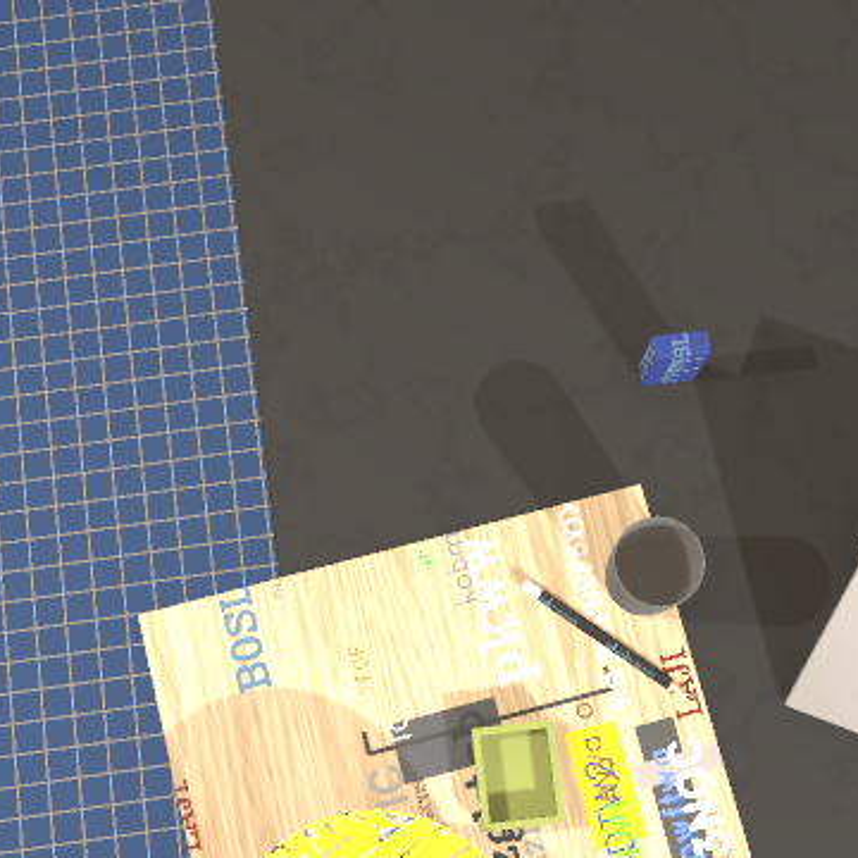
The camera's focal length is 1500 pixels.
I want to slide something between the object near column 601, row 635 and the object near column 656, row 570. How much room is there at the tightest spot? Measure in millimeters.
21
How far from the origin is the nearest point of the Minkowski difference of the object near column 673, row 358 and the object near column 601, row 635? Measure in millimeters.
174
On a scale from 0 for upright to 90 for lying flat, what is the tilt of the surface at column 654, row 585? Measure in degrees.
90
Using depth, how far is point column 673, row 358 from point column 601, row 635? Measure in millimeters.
209
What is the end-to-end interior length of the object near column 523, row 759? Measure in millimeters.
61
